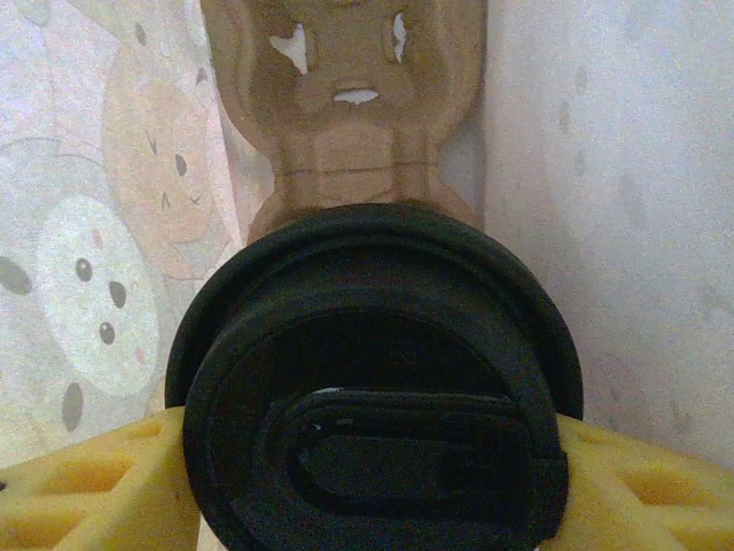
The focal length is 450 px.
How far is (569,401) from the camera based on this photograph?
91mm

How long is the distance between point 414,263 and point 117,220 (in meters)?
0.10

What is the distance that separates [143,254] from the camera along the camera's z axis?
0.462 feet

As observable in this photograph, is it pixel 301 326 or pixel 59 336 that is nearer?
pixel 301 326

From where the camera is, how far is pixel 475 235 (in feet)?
0.27

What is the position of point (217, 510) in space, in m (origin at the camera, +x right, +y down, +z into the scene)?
(-0.027, 0.043, 0.082)

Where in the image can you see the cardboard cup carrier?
[357, 103]

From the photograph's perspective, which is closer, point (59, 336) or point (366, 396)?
point (366, 396)

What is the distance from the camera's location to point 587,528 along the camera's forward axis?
0.07 meters

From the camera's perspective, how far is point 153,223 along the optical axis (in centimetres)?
14.7

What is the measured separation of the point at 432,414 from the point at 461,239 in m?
0.03

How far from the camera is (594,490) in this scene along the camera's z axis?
0.223 ft

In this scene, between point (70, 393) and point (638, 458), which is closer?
point (638, 458)

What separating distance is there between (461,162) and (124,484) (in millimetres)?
194

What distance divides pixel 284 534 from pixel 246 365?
3.4 centimetres

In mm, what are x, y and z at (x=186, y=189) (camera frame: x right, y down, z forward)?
(-67, -32, 169)

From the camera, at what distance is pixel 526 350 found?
0.07 meters

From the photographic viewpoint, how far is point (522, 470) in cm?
7.5
